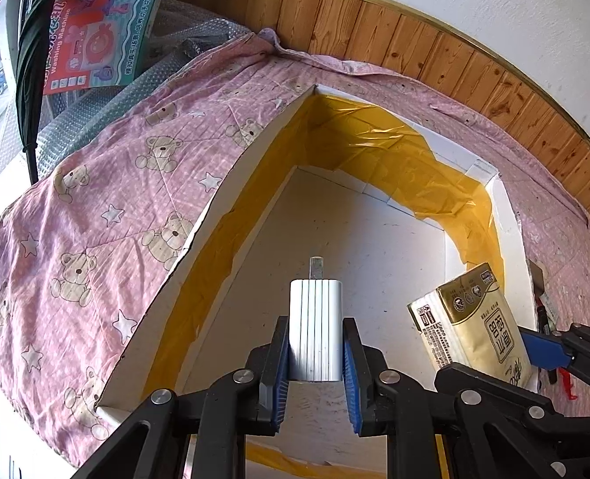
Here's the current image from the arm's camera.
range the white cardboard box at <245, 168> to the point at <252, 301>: 11.8 centimeters.
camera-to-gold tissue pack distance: 9.4 centimeters.
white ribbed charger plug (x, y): <316, 326>
